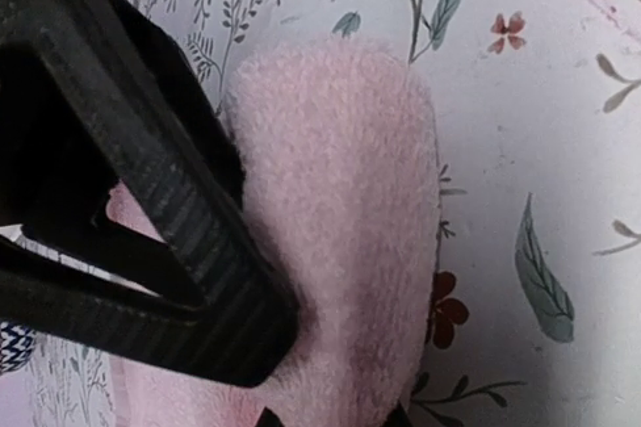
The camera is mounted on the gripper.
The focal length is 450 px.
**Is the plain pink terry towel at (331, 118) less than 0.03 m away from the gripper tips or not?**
no

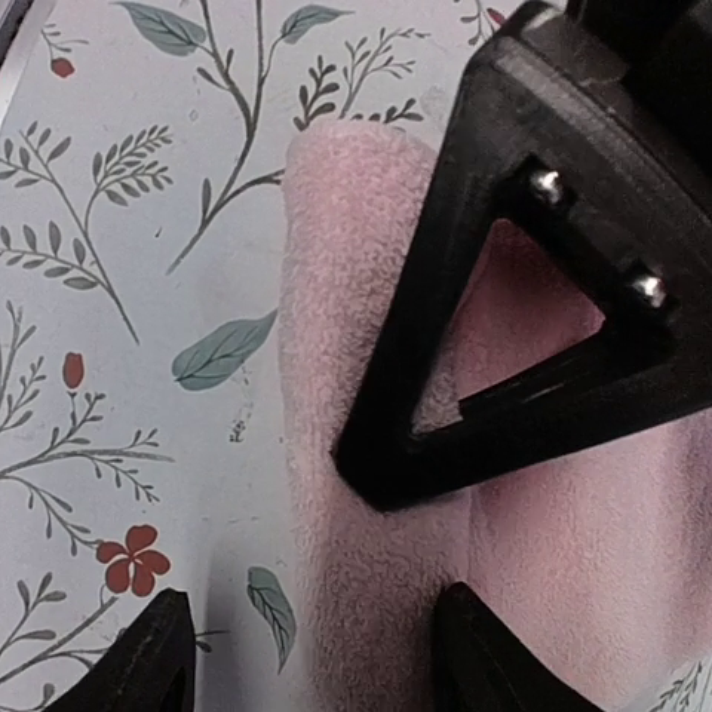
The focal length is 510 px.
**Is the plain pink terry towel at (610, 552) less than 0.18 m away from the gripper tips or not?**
yes

